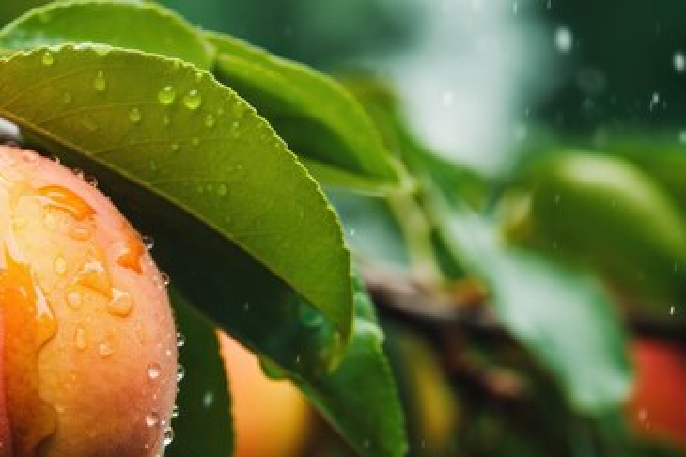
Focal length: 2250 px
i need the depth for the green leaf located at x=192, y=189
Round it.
Approximately 39 centimeters.
